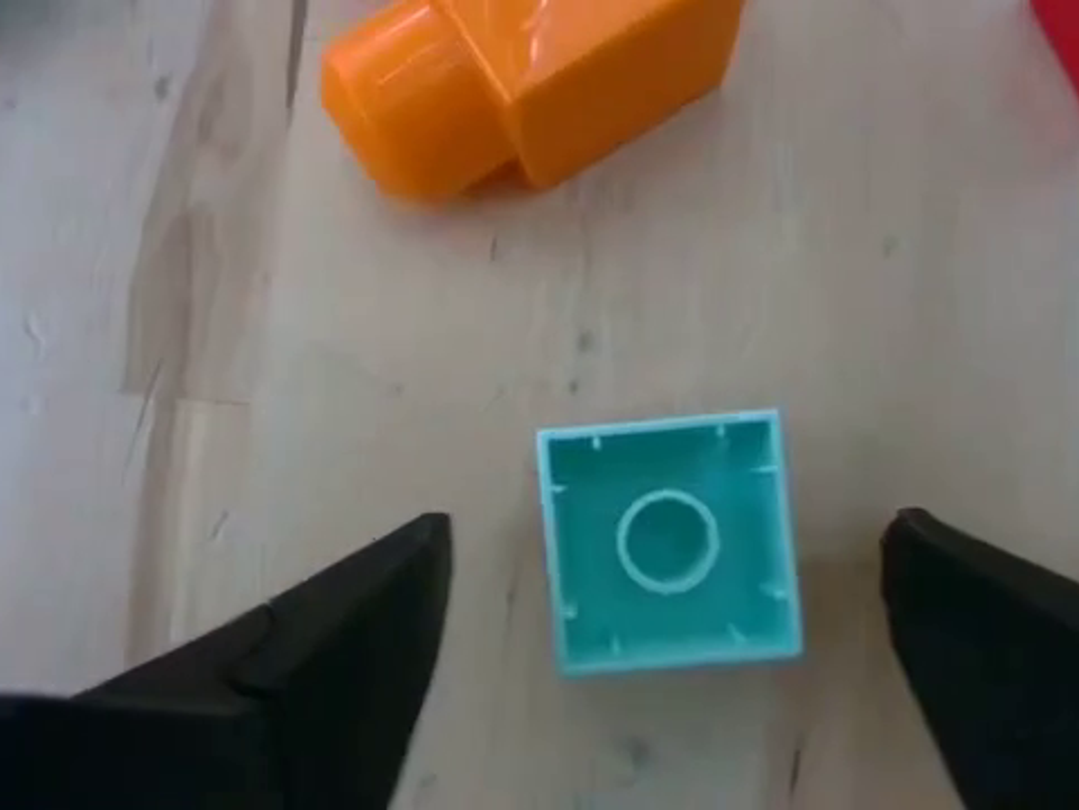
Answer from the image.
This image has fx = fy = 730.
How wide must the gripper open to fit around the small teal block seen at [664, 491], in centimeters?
Best guess: 3.1 centimeters.

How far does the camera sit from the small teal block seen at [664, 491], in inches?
Maybe 3.8 inches.

